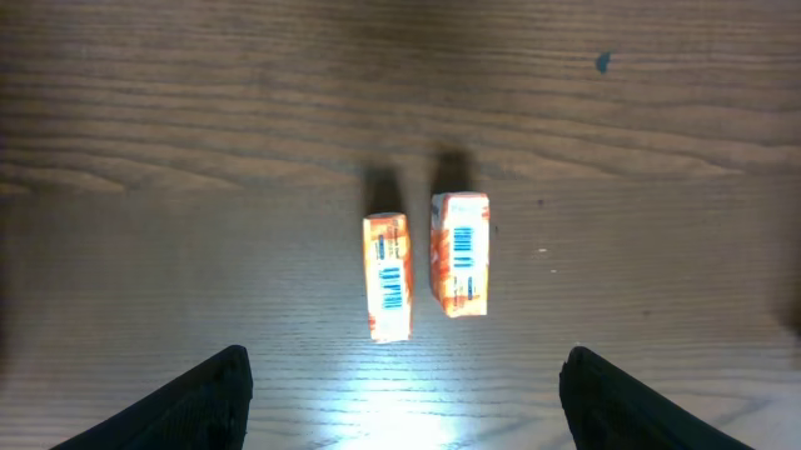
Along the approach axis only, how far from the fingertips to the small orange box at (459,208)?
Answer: 0.148 meters
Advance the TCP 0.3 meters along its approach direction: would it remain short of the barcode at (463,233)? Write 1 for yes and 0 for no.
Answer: 0
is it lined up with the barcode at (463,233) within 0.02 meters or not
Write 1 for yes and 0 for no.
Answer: 0
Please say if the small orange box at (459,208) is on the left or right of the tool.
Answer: Right
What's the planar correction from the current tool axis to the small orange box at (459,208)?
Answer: 0.033 meters right and 0.023 meters down
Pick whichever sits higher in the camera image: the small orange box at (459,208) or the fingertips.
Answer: The small orange box at (459,208)
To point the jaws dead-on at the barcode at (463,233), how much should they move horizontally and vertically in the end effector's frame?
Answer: 0.036 meters right and 0.037 meters down
